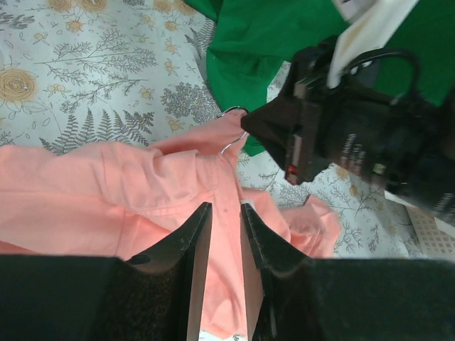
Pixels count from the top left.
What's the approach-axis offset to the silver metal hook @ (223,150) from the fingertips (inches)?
4.8

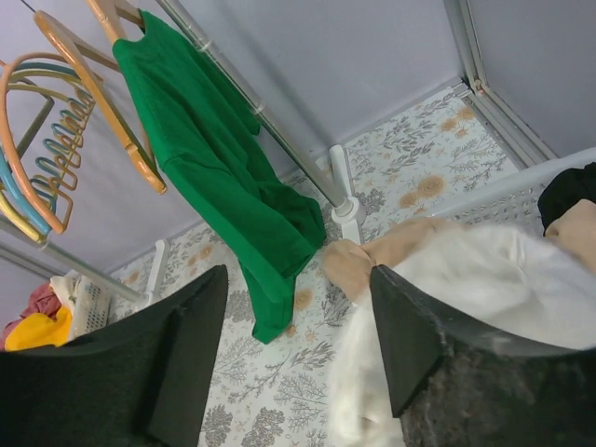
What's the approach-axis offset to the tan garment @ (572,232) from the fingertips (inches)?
4.6

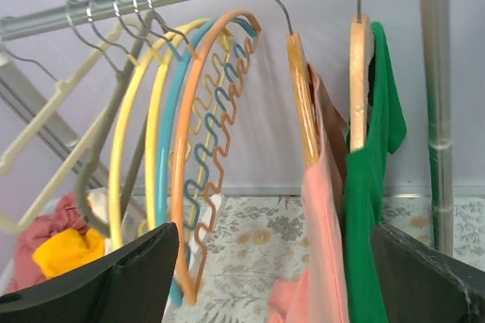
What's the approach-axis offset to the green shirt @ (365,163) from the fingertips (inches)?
4.6

